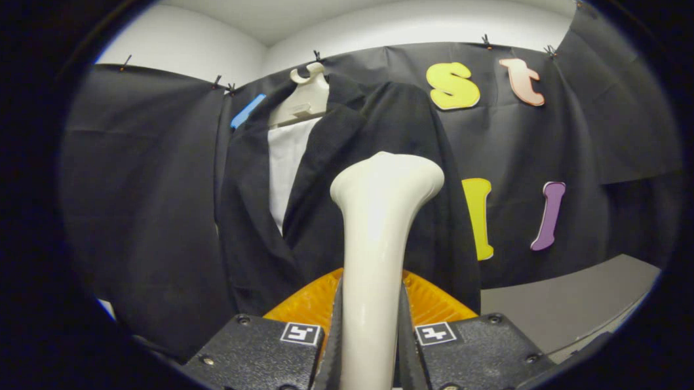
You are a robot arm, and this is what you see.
Operator: Estimate depth: the surface at column 514, row 318. In m, please. Just the number.
Robot: 0.208
Operator: How far is the surface at column 437, row 265 from me, looking through this camera in m? Just the number.
Robot: 0.220
Operator: Depth reading at the surface at column 318, row 292 in m? Just the number.
Robot: 0.107
Operator: Depth reading at the surface at column 524, row 118 in m? Just the number.
Robot: 0.498
Operator: What's nearer the camera in this picture, the surface at column 523, row 259 or the surface at column 269, row 223?
Robot: surface at column 269, row 223
Operator: Tell me the distance between the camera and the surface at column 494, row 250. In m, please. Just the number.
Robot: 0.552
